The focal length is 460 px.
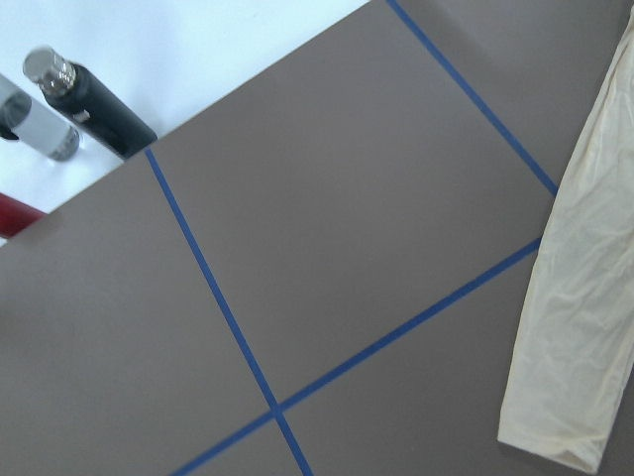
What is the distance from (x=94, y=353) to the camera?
54.2 centimetres

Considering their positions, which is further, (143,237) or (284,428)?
(143,237)

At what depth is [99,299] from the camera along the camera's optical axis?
56.3 centimetres

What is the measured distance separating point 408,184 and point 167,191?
30.3 centimetres

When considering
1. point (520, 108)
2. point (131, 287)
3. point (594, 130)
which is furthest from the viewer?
point (131, 287)

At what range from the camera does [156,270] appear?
1.838 ft

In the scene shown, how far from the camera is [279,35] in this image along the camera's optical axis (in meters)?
0.665

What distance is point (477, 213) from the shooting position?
0.499m

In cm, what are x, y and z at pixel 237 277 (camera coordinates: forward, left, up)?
(53.5, 9.3, -4.2)

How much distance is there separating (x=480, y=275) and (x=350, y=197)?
167 mm

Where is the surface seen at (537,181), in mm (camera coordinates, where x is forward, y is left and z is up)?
(494, -236, 63)

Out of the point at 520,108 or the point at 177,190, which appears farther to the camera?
the point at 177,190

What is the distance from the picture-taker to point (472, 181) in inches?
20.12

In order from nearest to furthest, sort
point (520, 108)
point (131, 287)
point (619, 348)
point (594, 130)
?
1. point (619, 348)
2. point (594, 130)
3. point (520, 108)
4. point (131, 287)

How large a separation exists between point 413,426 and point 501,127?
0.338 m

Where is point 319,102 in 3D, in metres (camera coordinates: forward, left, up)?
(0.584, -0.002, 0.175)

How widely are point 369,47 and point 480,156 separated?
0.682 feet

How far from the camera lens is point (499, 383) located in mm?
445

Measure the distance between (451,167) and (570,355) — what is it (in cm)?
22.8

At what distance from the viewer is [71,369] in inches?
21.30

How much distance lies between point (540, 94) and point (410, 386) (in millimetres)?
356

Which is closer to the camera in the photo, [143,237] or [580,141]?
[580,141]

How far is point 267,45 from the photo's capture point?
66.6 centimetres
